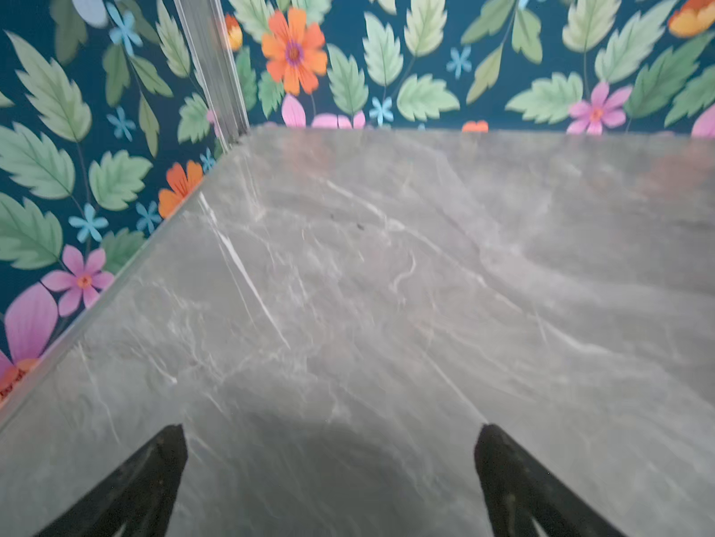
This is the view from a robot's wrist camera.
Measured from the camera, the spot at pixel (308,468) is 5.7 inches away.
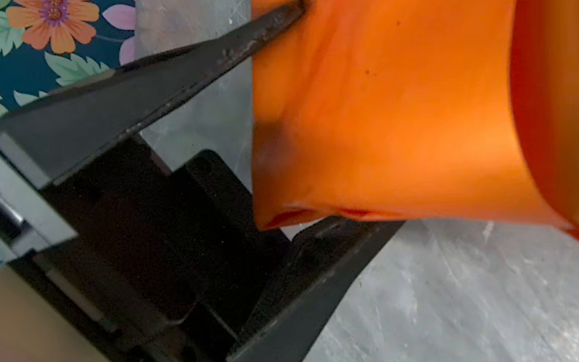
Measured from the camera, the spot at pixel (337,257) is 6.3 inches away.
